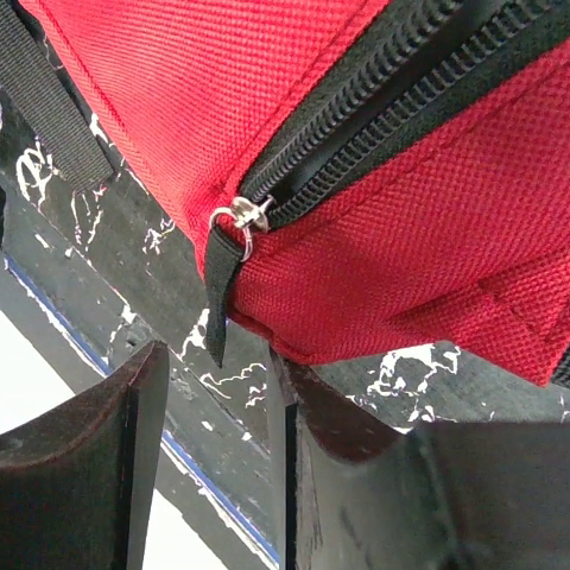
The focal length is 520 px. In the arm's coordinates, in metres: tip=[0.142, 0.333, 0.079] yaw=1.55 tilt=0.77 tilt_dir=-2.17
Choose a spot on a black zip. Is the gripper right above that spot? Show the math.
Black zip: pixel (456, 30)
Going straight down, the gripper lands at: (325, 275)
Offset right in the picture ≈ 0.059 m
Offset up in the picture ≈ 0.084 m
Picture right, in the arm's axes = (cos(yaw), sin(yaw)) = (cos(1.55), sin(1.55)) = (0.021, 1.000)
Picture up, in the arm's axes = (-sin(yaw), cos(yaw)) = (-1.000, 0.021)
Move = offset right * picture right + offset up * picture up = 0.059 * (0.021, 1.000) + 0.084 * (-1.000, 0.021) = (-0.083, 0.061) m
Target = tip + move = (0.142, 0.333) + (-0.083, 0.061) = (0.059, 0.394) m
Length of the move = sqrt((-0.083)^2 + 0.061^2) = 0.103 m
Lined up (within 0.02 m)? 0.103 >= 0.02, so no
